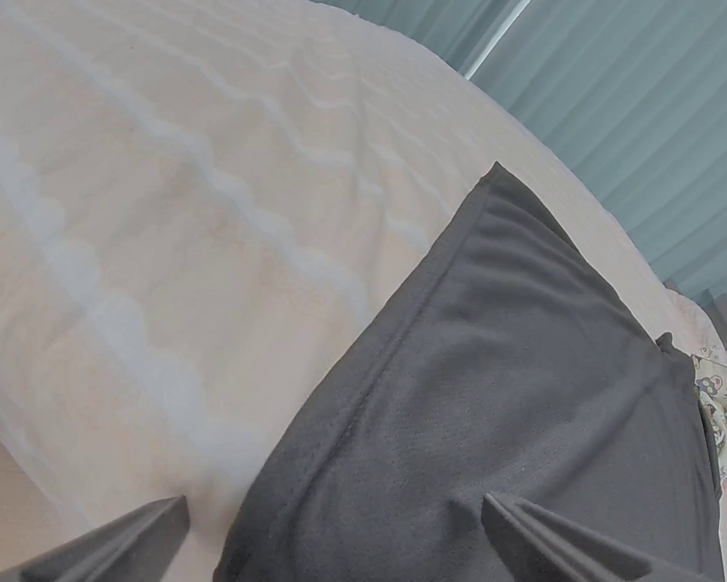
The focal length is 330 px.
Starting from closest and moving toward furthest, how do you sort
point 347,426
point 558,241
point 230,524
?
1. point 230,524
2. point 347,426
3. point 558,241

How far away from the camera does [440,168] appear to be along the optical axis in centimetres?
29.5

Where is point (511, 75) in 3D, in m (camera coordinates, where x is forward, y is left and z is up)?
(1.320, -0.671, 0.983)

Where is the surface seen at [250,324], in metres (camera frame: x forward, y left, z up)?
(0.109, 0.039, -0.011)

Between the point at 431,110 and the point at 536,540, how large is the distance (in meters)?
0.480

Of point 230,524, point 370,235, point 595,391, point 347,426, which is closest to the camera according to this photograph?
point 230,524

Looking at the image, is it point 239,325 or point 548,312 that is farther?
point 548,312

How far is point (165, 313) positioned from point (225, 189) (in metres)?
0.070

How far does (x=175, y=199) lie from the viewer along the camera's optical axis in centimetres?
12.4

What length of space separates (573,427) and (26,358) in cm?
25.6

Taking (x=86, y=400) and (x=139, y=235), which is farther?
(x=139, y=235)

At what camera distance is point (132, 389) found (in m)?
0.080

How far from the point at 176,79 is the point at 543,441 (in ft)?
0.995

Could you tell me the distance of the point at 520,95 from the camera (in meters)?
1.351

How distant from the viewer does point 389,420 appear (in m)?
0.108

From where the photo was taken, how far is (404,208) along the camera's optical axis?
20.9cm

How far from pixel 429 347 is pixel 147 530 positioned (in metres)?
0.119

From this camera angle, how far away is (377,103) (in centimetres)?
32.7

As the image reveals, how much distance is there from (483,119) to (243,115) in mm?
614

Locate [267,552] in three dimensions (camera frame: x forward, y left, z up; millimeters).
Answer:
(69, 25, -70)

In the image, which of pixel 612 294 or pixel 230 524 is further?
pixel 612 294

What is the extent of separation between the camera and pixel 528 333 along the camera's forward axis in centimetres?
19.4

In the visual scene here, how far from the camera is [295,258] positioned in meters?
0.137
